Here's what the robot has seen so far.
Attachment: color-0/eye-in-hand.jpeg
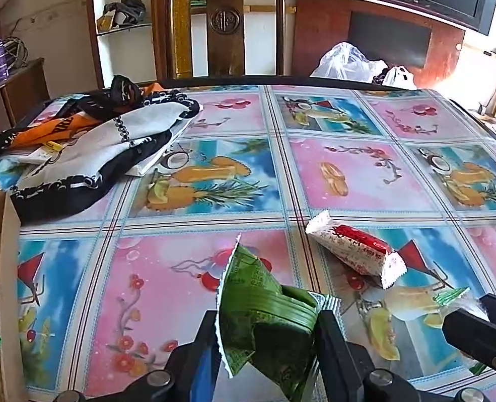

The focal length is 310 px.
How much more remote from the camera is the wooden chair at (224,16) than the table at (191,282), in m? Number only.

0.683

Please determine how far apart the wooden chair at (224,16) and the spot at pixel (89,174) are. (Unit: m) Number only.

0.856

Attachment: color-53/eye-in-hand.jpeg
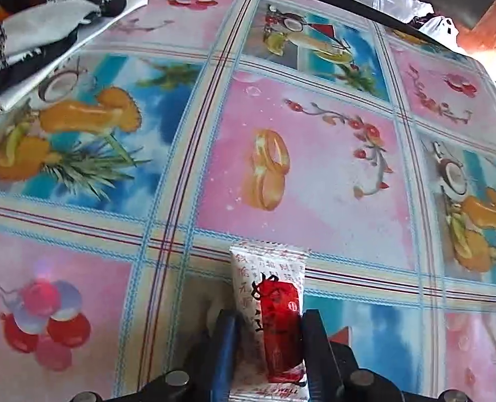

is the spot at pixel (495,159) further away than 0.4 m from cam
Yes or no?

No.

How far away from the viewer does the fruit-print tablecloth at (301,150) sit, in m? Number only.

0.181

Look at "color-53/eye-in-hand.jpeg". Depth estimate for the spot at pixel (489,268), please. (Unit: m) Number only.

0.168

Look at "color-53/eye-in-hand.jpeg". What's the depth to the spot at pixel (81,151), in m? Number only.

0.153

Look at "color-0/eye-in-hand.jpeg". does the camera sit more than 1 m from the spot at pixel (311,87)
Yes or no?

No.

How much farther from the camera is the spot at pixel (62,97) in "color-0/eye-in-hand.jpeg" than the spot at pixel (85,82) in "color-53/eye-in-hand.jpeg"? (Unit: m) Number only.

0.277

